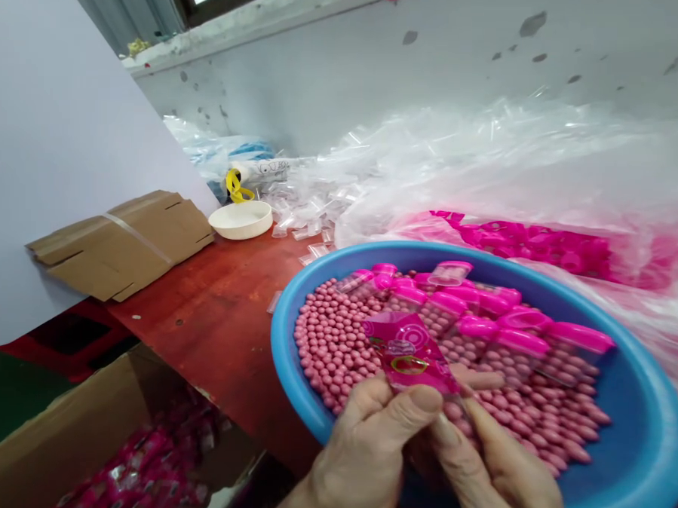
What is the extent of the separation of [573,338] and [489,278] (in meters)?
0.099

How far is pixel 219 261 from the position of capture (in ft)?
1.687

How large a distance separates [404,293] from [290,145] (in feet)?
2.832

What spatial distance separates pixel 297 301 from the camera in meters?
0.312

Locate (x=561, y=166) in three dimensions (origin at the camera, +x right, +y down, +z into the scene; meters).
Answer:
(0.244, -0.133, 0.327)

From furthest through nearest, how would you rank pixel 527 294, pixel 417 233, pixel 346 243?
pixel 346 243
pixel 417 233
pixel 527 294

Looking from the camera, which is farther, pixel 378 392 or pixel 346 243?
pixel 346 243

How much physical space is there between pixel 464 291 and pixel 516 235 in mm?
214

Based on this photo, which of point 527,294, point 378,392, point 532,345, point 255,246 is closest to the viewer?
point 378,392

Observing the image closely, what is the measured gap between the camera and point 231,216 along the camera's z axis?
61.4 centimetres

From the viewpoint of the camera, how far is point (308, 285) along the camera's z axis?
32.9cm

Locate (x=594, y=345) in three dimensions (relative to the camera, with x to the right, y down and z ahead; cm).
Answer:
(22.4, 11.0, 27.5)

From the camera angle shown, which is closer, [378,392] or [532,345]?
[378,392]

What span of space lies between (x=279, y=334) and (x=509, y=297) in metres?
0.274

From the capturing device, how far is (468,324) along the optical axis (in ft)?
0.974

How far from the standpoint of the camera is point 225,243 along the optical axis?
0.574 meters

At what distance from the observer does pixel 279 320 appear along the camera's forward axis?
274 millimetres

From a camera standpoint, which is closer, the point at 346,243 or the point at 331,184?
the point at 346,243

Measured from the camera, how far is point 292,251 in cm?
53.7

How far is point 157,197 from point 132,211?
61mm

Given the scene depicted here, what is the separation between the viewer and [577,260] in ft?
1.429

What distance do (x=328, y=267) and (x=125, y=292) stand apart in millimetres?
422

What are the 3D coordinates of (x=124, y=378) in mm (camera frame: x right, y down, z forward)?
(-459, 361, 434)
